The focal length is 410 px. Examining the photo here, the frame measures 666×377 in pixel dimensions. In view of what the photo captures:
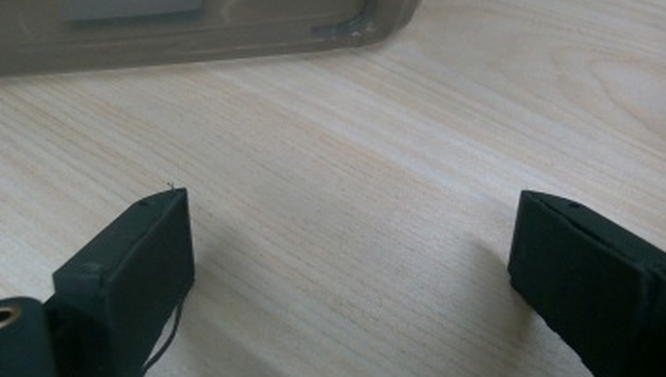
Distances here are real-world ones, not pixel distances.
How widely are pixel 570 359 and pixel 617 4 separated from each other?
0.440 feet

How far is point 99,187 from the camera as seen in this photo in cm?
11.3

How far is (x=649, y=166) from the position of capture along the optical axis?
0.122m

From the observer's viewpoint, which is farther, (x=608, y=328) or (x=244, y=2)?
(x=244, y=2)

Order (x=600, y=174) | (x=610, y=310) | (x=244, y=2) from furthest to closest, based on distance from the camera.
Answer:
(x=244, y=2) > (x=600, y=174) > (x=610, y=310)

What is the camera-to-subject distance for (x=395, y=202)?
4.48 inches

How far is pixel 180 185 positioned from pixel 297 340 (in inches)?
2.11

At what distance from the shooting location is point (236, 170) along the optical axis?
117 millimetres

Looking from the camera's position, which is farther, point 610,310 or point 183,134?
point 183,134

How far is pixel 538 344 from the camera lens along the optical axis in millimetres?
98

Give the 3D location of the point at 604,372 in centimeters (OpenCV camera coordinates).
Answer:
(4.4, 3.0, 6.8)

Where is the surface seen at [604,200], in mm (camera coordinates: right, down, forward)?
(75, 3, 116)

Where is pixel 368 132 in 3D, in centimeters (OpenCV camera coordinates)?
(1.1, -1.7, 12.4)

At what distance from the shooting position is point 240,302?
0.099m

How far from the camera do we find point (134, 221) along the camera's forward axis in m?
0.071

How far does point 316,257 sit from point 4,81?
119 millimetres

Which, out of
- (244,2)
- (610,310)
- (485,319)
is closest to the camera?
(610,310)

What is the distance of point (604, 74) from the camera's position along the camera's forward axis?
0.139m

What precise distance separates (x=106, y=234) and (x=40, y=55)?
107 mm

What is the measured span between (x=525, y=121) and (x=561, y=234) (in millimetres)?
62

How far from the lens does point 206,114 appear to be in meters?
0.126

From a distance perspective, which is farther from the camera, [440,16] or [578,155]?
[440,16]

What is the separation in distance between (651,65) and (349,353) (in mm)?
139
